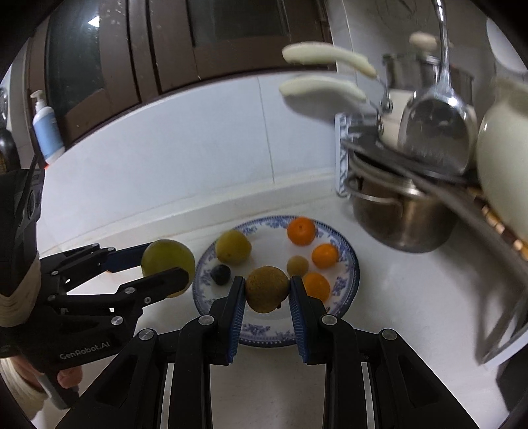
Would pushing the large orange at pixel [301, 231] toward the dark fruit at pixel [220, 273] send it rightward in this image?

no

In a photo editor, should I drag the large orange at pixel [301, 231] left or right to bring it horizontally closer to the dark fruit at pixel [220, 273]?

left

